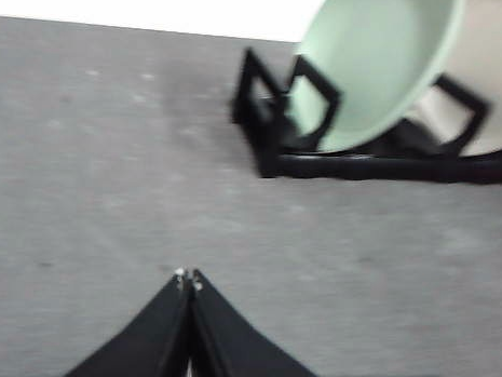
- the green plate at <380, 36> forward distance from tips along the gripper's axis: 360mm
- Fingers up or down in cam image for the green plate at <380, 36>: up
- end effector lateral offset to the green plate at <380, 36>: right by 178mm
